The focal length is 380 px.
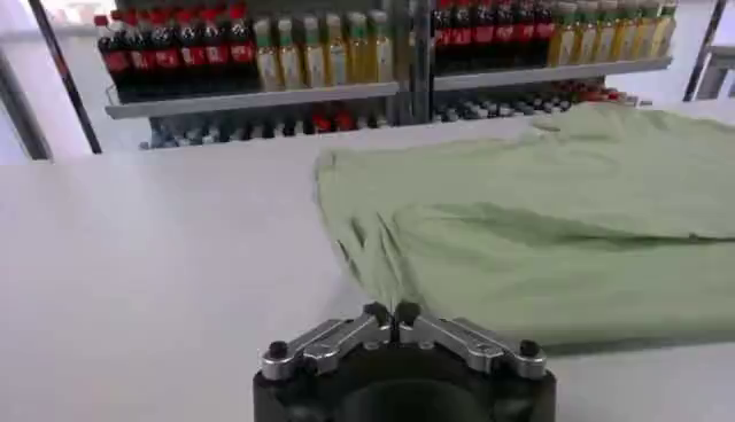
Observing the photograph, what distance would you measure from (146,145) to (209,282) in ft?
3.912

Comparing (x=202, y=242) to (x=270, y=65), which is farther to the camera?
(x=270, y=65)

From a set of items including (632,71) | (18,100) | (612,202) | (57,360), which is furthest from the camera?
(18,100)

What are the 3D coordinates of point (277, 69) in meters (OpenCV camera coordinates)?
(-0.280, -0.450, 1.160)

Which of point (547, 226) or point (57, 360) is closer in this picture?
point (57, 360)

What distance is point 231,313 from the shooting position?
9.55 inches

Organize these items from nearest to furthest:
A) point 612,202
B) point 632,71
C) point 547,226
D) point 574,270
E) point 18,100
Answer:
1. point 574,270
2. point 547,226
3. point 612,202
4. point 632,71
5. point 18,100

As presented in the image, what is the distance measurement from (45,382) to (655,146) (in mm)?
613

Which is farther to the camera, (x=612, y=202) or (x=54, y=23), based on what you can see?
(x=54, y=23)

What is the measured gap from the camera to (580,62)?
51.26 inches

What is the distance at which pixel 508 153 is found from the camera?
1.491 feet

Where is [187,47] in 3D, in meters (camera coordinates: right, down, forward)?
(-0.526, -0.490, 1.094)

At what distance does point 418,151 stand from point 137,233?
313 millimetres

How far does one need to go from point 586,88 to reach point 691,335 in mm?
1539

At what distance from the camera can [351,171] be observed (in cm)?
42.9

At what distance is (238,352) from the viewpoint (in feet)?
0.706

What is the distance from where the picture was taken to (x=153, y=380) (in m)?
0.201

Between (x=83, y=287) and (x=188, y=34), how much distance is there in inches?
41.09

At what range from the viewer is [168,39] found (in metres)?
1.080

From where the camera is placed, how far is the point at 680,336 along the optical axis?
0.217 metres

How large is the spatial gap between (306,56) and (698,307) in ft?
3.804

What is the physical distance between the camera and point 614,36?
1.288 metres

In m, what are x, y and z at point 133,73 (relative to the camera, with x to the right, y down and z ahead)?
(-0.689, -0.417, 1.103)
